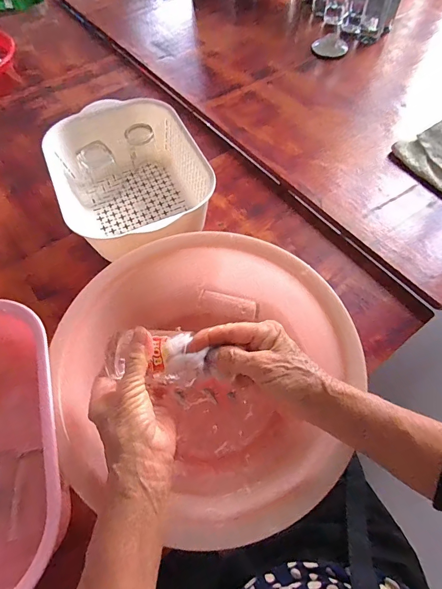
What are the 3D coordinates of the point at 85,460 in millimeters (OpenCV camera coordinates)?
(-130, 159, 340)

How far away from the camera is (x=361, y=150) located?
652 mm

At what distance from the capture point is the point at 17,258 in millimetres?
581

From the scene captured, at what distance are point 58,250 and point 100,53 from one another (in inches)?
24.36

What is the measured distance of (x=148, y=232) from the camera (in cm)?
52.4

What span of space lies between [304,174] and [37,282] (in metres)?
0.481

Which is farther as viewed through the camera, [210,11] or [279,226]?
[210,11]

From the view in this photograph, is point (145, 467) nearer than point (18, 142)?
Yes

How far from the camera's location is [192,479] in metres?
0.402

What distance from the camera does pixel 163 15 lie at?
3.134 feet

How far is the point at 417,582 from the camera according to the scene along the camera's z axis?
42.4 cm

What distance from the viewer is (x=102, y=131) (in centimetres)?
61.3

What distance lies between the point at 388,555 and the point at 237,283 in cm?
38.4

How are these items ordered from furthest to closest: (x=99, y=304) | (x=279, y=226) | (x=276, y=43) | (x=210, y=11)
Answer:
(x=210, y=11) > (x=276, y=43) > (x=279, y=226) > (x=99, y=304)

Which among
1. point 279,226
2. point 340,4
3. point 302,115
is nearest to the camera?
point 279,226

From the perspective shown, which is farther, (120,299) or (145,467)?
(120,299)

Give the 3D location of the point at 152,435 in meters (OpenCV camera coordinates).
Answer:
(-0.055, 0.114, 0.287)

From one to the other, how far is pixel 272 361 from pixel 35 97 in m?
0.851

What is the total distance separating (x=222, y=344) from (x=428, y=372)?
1454 mm

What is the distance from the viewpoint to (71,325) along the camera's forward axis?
0.409 meters

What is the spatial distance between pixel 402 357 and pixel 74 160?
1.476 meters

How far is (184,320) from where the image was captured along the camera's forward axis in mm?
503

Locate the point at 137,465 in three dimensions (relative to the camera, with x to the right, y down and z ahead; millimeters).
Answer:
(-64, 130, 270)
